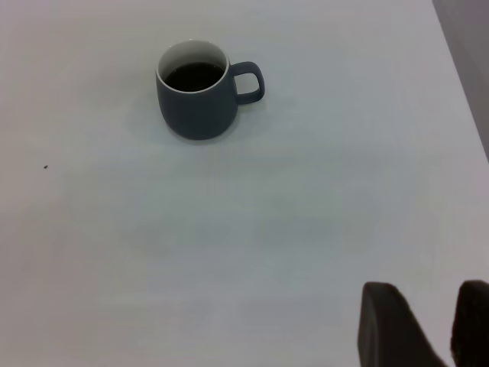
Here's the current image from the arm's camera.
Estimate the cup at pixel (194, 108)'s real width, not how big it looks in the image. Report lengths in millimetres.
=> approx. 104 millimetres
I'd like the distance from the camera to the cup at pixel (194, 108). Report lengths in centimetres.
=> approx. 52.2 centimetres
